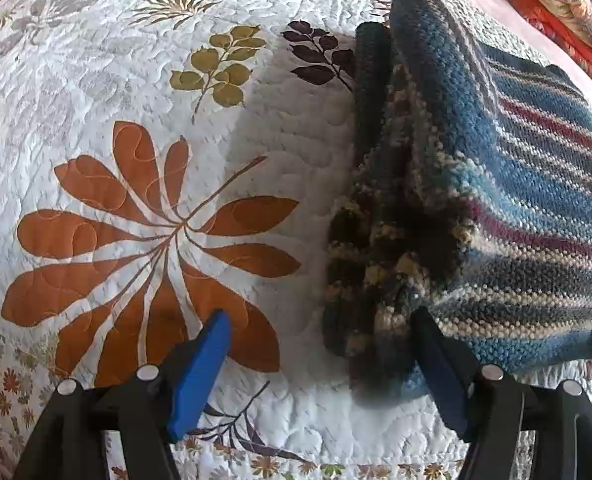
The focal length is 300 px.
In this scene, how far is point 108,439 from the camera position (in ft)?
0.341

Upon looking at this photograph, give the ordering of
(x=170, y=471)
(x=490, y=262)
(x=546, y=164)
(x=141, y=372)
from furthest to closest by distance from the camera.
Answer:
1. (x=546, y=164)
2. (x=490, y=262)
3. (x=141, y=372)
4. (x=170, y=471)

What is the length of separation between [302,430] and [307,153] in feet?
0.490

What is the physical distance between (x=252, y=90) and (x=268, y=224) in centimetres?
9.2

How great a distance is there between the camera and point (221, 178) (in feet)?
0.508

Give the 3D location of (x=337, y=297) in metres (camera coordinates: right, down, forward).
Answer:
(0.020, 0.028, 0.146)

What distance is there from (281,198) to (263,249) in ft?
0.097

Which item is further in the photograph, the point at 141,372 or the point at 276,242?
the point at 276,242

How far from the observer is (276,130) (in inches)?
6.71

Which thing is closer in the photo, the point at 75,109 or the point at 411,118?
the point at 411,118

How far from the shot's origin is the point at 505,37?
0.336 meters

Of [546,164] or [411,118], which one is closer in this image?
[411,118]

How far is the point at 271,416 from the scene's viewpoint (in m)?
0.126

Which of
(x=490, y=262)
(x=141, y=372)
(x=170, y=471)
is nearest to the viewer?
(x=170, y=471)

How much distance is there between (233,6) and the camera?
0.207 metres

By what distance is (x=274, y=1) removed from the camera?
0.718 ft

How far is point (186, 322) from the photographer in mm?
132

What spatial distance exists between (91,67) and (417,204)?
233mm

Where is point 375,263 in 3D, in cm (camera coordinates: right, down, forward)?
(3.1, 0.9, 11.7)

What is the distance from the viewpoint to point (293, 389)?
0.433ft

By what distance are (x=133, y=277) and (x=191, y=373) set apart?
7.4cm

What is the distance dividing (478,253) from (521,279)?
0.152ft

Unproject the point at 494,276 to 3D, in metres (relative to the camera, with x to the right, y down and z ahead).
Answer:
(0.087, 0.016, 0.113)
